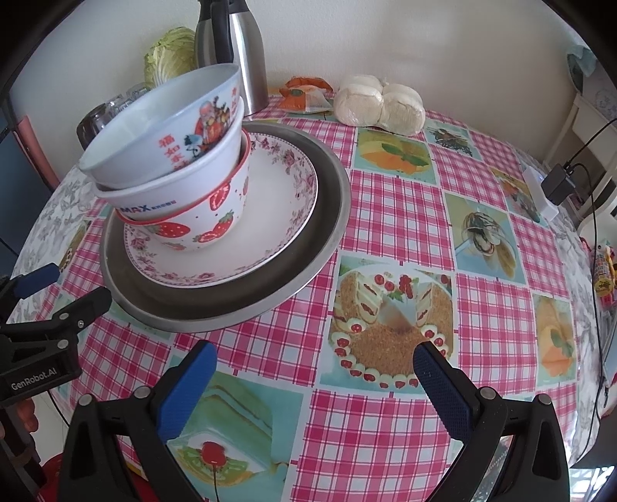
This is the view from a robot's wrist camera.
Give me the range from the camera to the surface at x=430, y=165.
283 mm.
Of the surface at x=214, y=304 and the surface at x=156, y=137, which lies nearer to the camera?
The surface at x=156, y=137.
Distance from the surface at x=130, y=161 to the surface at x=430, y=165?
341 mm.
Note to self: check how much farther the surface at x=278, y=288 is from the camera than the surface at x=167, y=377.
71 mm.
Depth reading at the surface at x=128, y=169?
79 mm.
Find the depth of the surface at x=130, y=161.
75 mm.
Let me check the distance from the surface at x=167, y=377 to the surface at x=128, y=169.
94 mm.
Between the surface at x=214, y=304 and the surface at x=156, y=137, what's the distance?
104 mm.
